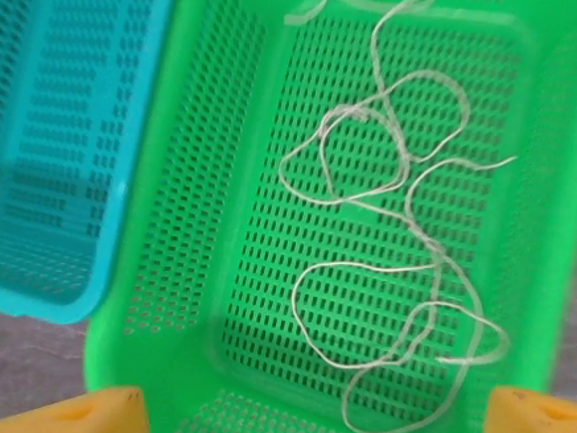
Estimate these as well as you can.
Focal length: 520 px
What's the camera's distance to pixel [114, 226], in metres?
0.320
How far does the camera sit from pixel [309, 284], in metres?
0.384
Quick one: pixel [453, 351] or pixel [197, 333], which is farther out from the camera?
pixel [197, 333]
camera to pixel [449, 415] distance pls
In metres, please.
0.337
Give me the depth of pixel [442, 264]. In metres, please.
0.349
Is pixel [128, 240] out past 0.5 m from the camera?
no
